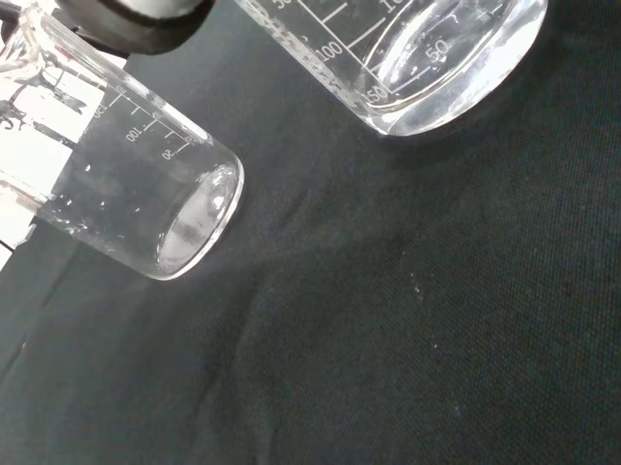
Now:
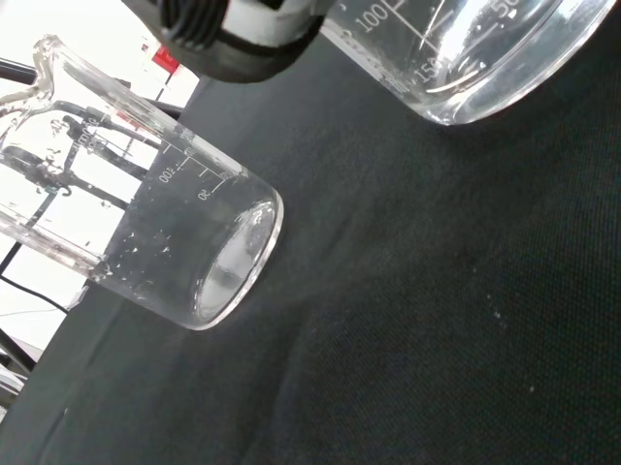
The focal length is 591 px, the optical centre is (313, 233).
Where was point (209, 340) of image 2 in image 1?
[173, 290]
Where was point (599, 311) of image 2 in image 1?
[486, 293]
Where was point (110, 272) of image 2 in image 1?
[85, 227]
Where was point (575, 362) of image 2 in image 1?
[467, 329]
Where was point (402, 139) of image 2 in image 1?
[353, 128]
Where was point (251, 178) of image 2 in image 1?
[216, 146]
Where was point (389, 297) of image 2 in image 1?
[336, 268]
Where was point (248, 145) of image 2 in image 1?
[207, 104]
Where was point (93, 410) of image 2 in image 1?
[55, 345]
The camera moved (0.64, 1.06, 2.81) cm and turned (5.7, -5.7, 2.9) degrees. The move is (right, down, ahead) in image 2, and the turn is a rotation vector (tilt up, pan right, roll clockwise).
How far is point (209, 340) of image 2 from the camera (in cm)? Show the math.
In image 1: (173, 290)
Lens distortion: small
Without the rotation = (173, 290) rotated by (-5.7, 5.7, -2.9) degrees = (237, 354)
Parallax in x = 237 - 209 = 28 px
Pixels from centre = 237 - 313 = -76 px
Depth = (focal length · move right - pixels from centre · move ahead) / parallax = (591 · 0.64 - (-76) · 2.81) / 28 = (378.24 - (-213.56)) / 28 = 591.8 / 28 = 21.1 cm
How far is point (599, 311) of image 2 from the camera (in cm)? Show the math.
In image 1: (486, 293)
Lens distortion: small
Without the rotation = (486, 293) rotated by (-5.7, 5.7, -2.9) degrees = (560, 346)
Parallax in x = 560 - 599 = -39 px
Pixels from centre = 560 - 313 = 247 px
Depth = (focal length · move right - pixels from centre · move ahead) / parallax = (591 · 0.64 - 247 · 2.81) / (-39) = (378.24 - 694.07) / (-39) = -315.83 / (-39) = 8.1 cm
